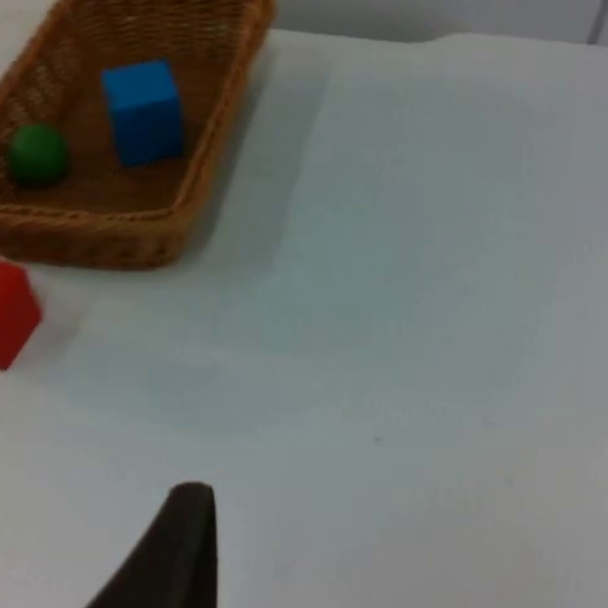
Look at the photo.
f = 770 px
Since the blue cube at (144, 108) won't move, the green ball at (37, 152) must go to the right in the image to meet it.
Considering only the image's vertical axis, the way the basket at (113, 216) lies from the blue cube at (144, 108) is down.
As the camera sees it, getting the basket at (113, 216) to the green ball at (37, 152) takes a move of 7 cm to the left, 6 cm up and 8 cm forward.
